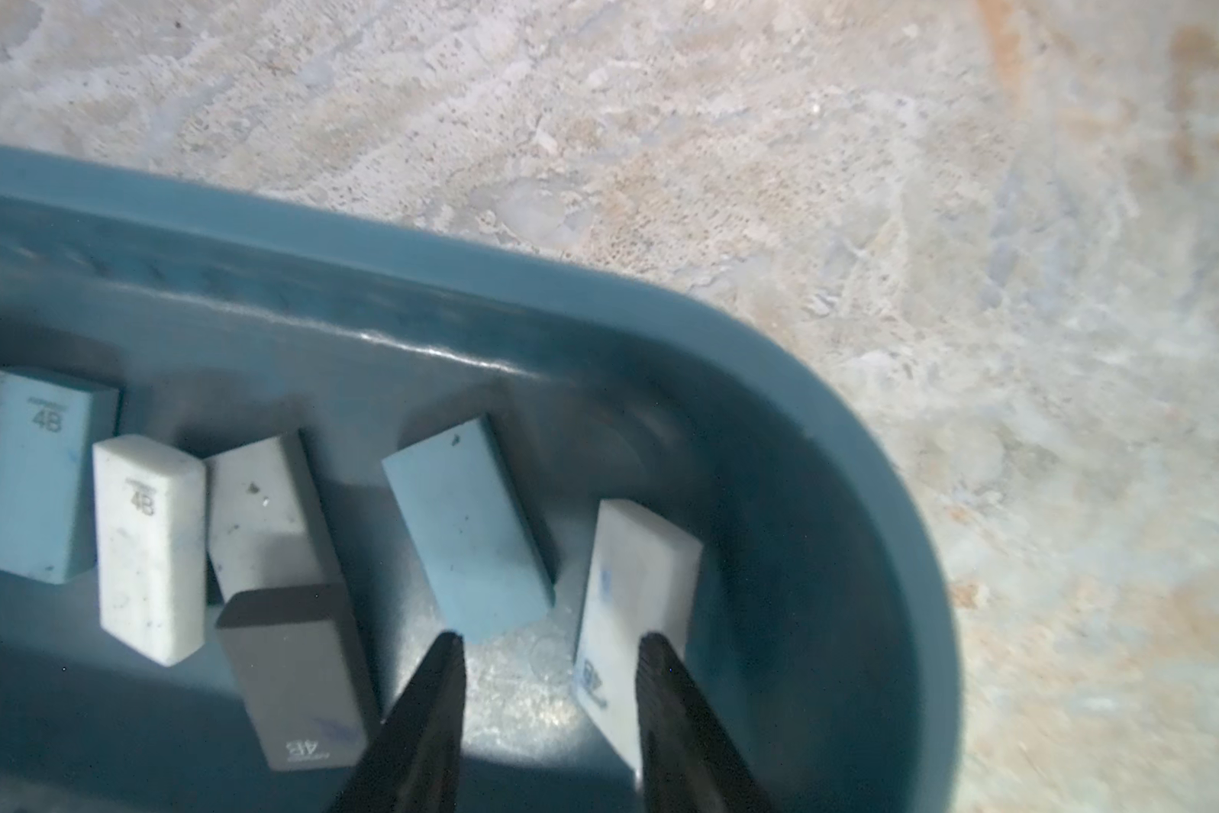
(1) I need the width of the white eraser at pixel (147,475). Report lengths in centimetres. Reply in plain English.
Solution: Around 2.4 centimeters, I'd say.
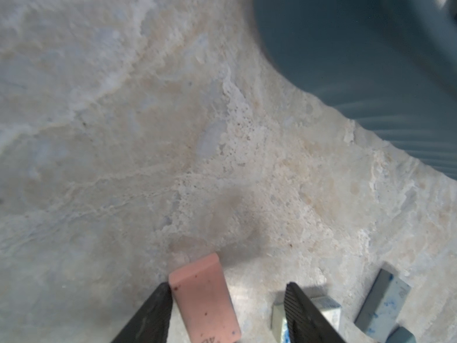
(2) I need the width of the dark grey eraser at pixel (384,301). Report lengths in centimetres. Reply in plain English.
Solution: Around 2.6 centimeters, I'd say.
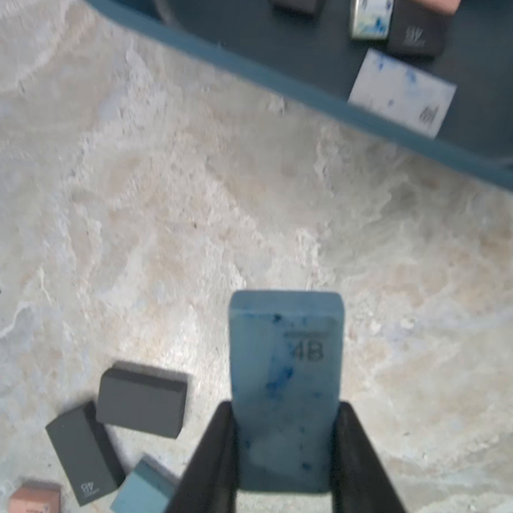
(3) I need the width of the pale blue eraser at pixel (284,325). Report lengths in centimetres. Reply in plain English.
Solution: Around 2.4 centimeters, I'd say.
